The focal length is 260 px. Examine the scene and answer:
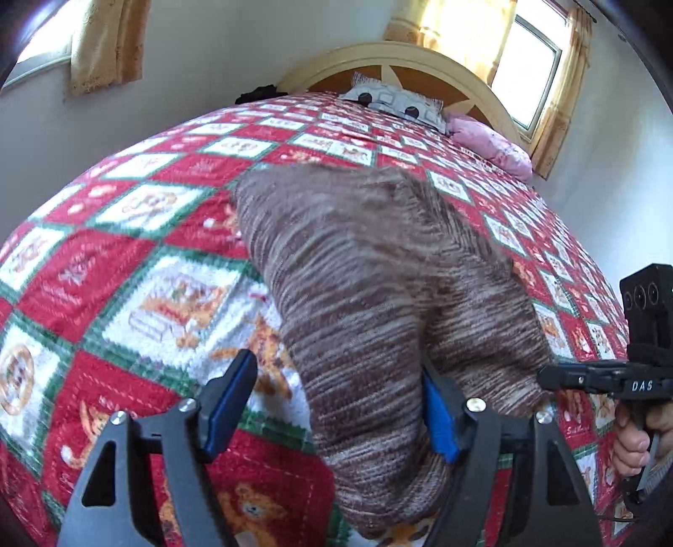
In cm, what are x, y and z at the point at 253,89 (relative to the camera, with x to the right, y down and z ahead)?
(-53.1, -139.8, 137.2)

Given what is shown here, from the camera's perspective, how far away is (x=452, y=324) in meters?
0.14

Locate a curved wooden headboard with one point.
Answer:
(403, 62)

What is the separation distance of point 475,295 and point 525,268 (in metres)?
0.23

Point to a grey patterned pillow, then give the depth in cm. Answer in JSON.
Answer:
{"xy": [396, 102], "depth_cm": 111.9}

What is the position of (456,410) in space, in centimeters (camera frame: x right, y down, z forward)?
(4.1, 3.9, 6.9)

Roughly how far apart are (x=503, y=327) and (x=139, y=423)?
20.1 centimetres

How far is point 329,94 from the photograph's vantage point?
4.165 ft

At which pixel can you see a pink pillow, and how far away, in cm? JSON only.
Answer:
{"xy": [487, 143], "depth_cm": 106.9}

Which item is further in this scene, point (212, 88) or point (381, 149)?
point (212, 88)

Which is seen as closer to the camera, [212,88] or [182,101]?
[182,101]

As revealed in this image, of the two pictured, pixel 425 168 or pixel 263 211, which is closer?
pixel 263 211

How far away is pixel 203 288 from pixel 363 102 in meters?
1.46

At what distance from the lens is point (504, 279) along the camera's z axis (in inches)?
6.64

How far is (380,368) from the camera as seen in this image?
0.09 m

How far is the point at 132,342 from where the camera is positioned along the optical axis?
10.6cm

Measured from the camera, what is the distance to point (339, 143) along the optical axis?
41.9 centimetres

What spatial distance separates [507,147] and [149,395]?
1725 millimetres

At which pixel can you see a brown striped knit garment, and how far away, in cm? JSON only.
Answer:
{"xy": [378, 302], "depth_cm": 10.2}

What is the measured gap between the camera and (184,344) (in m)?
0.12

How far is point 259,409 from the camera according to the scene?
0.11m
